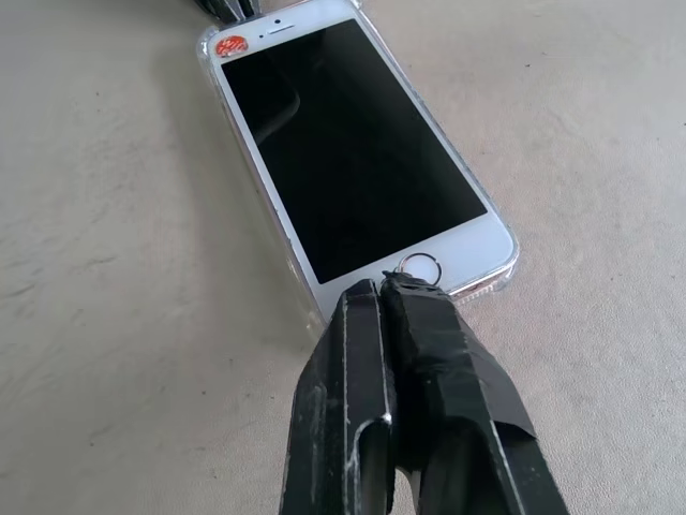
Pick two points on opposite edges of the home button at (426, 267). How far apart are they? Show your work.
Real size ≈ 1.0 cm
Opposite edges: (404, 258), (440, 274)
Size in the image = √((440 − 404)² + (274 − 258)²) = 39 px
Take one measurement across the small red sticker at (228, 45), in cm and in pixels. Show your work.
Real size ≈ 1.1 cm
Opposite edges: (215, 50), (247, 40)
Size in the image = √((247 − 215)² + (50 − 40)²) = 34 px
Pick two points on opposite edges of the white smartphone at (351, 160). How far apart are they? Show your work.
Real size ≈ 5.5 cm
Opposite edges: (266, 197), (437, 124)
Size in the image = √((437 − 266)² + (197 − 124)²) = 186 px
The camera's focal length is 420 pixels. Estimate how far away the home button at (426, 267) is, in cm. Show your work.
Depth = focal length × real size ÷ size in the image = 420 × 1.0 ÷ 39 = 10.8 cm
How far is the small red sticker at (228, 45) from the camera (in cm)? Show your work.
Depth = focal length × real size ÷ size in the image = 420 × 1.1 ÷ 34 = 13.6 cm
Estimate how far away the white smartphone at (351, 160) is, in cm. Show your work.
Depth = focal length × real size ÷ size in the image = 420 × 5.5 ÷ 186 = 12.4 cm
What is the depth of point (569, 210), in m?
0.13
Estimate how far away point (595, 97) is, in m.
0.15
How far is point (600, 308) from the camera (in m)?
0.12
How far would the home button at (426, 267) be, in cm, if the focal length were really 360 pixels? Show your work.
Depth = focal length × real size ÷ size in the image = 360 × 1.0 ÷ 39 = 9.2 cm
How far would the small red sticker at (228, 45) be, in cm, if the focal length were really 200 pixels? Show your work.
Depth = focal length × real size ÷ size in the image = 200 × 1.1 ÷ 34 = 6.5 cm
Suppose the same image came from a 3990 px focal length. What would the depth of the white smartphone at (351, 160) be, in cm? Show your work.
Depth = focal length × real size ÷ size in the image = 3990 × 5.5 ÷ 186 = 118.0 cm
